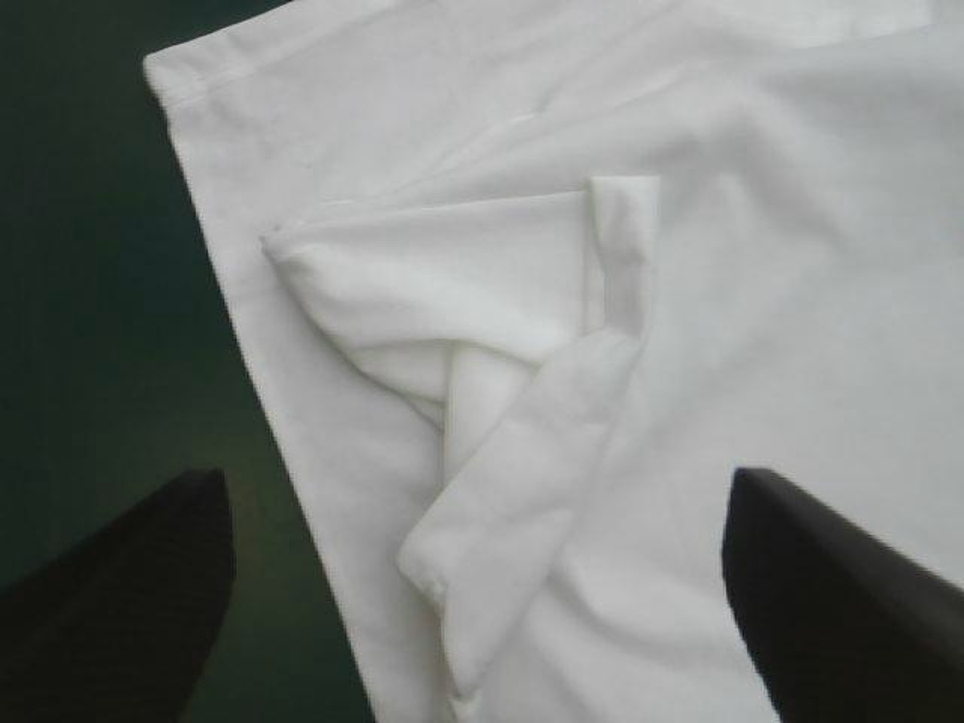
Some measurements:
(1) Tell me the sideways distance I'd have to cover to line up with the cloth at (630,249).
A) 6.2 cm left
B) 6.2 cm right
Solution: B
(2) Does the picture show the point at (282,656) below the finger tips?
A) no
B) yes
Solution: B
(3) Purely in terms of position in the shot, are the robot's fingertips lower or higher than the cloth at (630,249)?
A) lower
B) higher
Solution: A
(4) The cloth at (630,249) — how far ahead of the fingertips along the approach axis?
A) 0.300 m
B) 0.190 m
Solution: B
